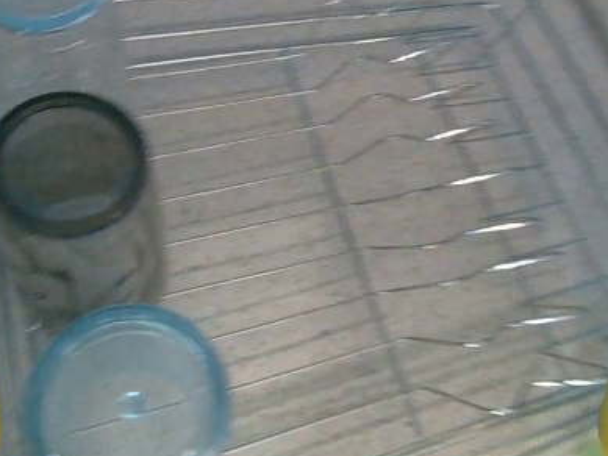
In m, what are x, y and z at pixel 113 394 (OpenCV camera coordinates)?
(-0.061, 0.053, 0.197)

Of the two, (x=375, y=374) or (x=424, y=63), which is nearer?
(x=375, y=374)

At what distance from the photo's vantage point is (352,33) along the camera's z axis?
489 millimetres

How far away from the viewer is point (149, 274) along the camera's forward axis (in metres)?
0.29

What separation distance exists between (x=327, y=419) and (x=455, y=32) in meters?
0.34

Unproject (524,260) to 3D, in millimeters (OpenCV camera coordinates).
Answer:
(159, 22, 446)

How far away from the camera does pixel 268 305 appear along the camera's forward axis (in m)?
0.39

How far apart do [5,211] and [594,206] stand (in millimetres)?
429

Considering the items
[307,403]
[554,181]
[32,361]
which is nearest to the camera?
[32,361]

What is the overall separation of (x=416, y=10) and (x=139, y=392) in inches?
16.78

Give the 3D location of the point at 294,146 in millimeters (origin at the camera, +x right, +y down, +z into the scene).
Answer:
(-7, -60, 437)

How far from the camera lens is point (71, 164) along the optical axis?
0.22 metres

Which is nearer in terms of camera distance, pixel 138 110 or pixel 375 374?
pixel 375 374

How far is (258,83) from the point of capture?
449 mm

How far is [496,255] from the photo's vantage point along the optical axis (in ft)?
1.45

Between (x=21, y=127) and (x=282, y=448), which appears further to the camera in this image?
(x=282, y=448)

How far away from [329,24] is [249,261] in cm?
21.6

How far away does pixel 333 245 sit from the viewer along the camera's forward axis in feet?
1.36

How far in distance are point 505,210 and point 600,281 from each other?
0.09m

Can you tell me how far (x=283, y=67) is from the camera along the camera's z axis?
0.46m

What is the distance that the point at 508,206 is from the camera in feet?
1.51

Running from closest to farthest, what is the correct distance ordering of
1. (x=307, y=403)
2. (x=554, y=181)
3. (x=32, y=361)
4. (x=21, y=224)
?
(x=21, y=224)
(x=32, y=361)
(x=307, y=403)
(x=554, y=181)

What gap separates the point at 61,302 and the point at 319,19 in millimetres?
323
